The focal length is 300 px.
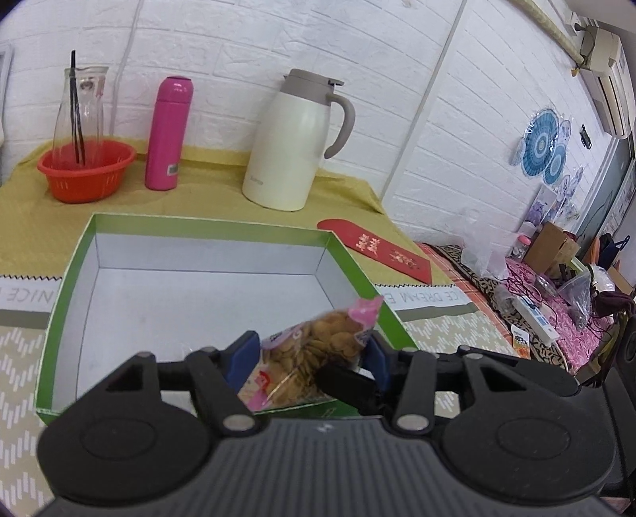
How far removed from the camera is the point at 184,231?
11.17 inches

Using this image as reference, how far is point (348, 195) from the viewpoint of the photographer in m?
0.699

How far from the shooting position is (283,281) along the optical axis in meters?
0.365

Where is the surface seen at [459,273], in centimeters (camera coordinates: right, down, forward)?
(38.4, 2.6, 80.3)

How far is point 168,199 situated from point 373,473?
51.2 cm

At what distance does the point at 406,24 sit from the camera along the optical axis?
499 mm

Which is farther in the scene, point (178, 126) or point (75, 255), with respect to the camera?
point (178, 126)

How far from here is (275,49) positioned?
0.459 metres

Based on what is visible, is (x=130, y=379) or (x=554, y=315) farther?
(x=554, y=315)

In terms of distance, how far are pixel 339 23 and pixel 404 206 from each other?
54.1cm

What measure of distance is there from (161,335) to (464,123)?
887 mm

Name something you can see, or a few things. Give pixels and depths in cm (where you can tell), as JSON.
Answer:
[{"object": "red basket", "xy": [85, 171], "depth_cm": 29.6}, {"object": "red envelope", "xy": [377, 249], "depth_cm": 54.2}, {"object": "green box", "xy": [68, 303]}]

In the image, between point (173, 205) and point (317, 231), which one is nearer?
point (317, 231)

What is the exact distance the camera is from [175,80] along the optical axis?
0.366 meters

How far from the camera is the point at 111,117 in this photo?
403 millimetres

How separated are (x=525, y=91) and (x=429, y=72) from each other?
1.544ft

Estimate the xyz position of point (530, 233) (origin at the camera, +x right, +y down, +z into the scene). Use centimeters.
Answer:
(104.8, -16.2, 126.8)

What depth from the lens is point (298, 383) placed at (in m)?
0.144
